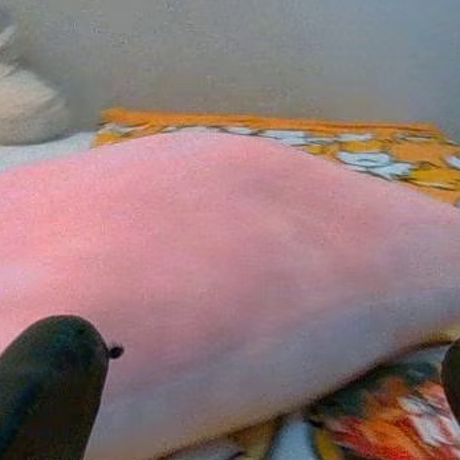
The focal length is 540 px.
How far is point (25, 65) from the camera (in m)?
1.15
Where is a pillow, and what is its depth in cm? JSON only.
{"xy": [255, 272], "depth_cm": 25.6}
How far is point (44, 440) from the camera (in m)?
0.07
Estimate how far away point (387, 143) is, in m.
1.15
